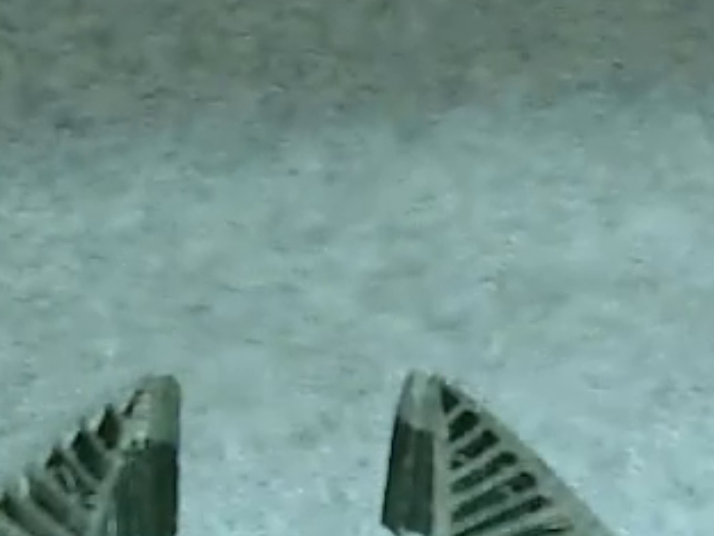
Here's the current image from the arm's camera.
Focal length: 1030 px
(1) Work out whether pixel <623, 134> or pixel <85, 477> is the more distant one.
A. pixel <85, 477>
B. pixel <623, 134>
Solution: B. pixel <623, 134>
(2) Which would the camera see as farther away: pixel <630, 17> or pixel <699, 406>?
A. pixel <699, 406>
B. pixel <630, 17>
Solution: B. pixel <630, 17>
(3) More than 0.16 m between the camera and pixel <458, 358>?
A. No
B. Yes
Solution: B. Yes
